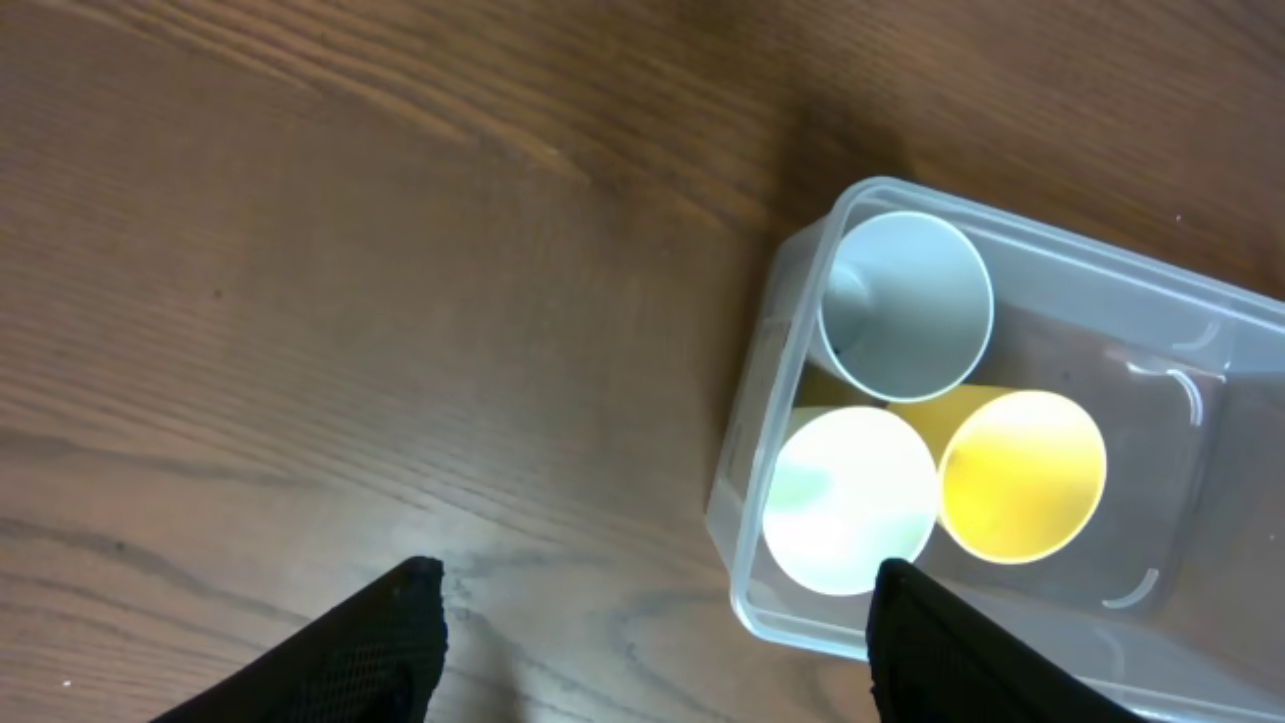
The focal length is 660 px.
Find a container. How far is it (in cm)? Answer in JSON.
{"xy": [1185, 382], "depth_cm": 38.8}
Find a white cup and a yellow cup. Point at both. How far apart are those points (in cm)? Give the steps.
White cup: at (854, 499), depth: about 27.0 cm
Yellow cup: at (1024, 476), depth: about 28.9 cm
Gap across the image: about 8.3 cm
Depth gap = 28.9 - 27.0 = 1.9 cm
Total distance = sqrt(gap across the image^2 + depth gap^2) = sqrt(8.3^2 + 1.9^2) = 8.5 cm
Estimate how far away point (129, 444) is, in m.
0.303
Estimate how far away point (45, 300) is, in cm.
29.3
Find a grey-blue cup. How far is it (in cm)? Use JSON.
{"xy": [908, 308], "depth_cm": 32.0}
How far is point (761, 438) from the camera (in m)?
0.247
